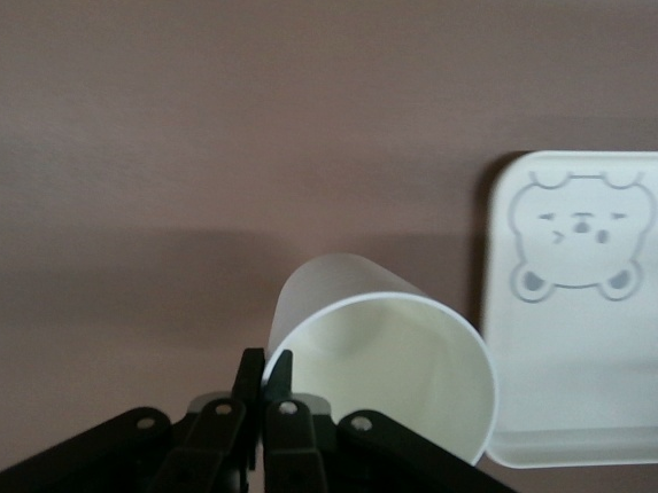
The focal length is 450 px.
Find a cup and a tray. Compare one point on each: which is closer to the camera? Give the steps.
Cup: pixel (394, 367), depth ≈ 19.7 cm
Tray: pixel (565, 390), depth ≈ 31.3 cm
Compare the depths: 19.7 < 31.3
Answer: cup
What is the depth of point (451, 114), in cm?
28.6
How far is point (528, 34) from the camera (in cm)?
28.3
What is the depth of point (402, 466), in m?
0.10
